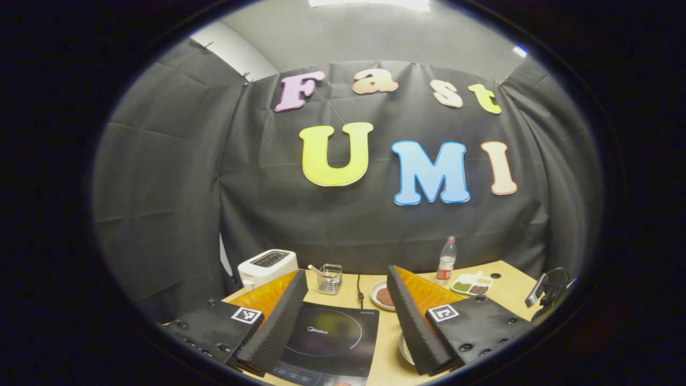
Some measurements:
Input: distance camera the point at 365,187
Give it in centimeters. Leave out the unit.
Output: 72.7
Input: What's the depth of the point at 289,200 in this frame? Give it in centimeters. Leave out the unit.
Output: 77.3
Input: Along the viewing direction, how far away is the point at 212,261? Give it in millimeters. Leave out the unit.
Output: 656
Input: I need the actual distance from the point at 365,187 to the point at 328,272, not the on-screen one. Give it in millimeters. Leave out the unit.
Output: 425
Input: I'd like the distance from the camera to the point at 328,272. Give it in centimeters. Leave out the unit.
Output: 60.5
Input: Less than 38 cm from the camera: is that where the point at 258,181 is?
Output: no
